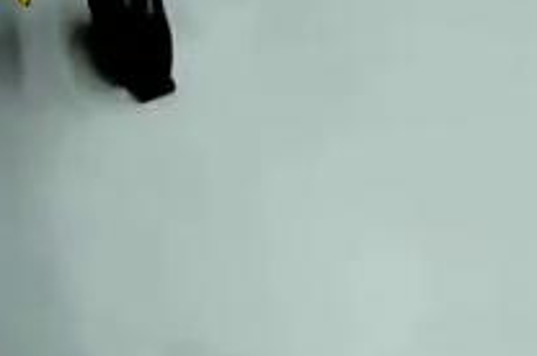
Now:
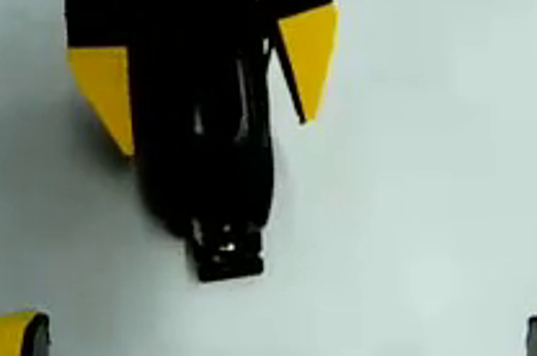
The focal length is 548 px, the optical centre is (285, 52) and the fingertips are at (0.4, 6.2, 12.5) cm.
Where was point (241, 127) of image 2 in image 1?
[149, 5]
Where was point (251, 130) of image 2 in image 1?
[155, 12]
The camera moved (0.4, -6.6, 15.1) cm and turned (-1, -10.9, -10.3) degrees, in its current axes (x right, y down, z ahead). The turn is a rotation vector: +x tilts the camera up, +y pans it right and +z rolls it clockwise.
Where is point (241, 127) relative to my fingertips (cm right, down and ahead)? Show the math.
Same point in image 1: (149, 5)
Lens distortion: small
Corrected for the turn = (149, 5) rotated by (1, 10.9, 10.3) degrees = (266, -17)
Parallax in y = -17 - 127 = -144 px
Pixels from centre = -17 - 52 = -69 px
Depth = (focal length * move down - pixels from centre * move ahead) / parallax = (548 * (-6.6) - (-69) * 15.1) / (-144) = (-3616.8 - (-1041.9)) / (-144) = -2574.9 / (-144) = 17.9 cm
Right of the camera = (x - centre x) * depth / focal length = (241 - 285) * 17.9 / 548 = -1.4 cm
Down from the camera = (y - centre y) * depth / focal length = (127 - 52) * 17.9 / 548 = 2.4 cm
Offset = (right, down, depth) - fingertips = (-1.4, 2.4, 17.9) - (0.4, 6.2, 12.5) = (-1.8, -3.8, 5.4) cm
Is that point where the fingertips would close? no
